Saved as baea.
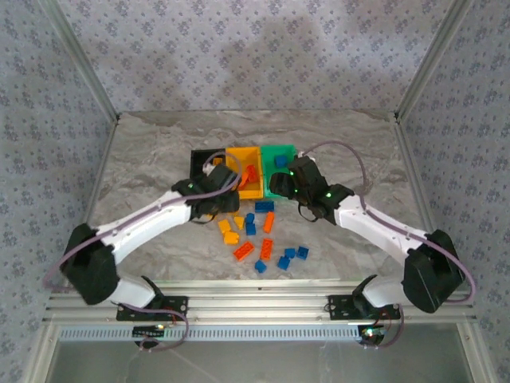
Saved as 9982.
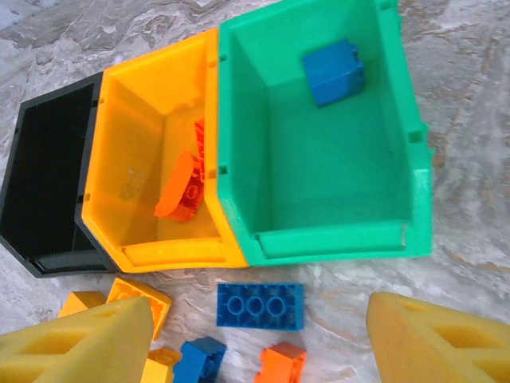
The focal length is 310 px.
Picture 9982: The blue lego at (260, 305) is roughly 1.3 in across.
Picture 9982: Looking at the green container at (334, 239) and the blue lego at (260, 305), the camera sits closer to the green container.
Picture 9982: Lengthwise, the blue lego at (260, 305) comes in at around 2.6 in.
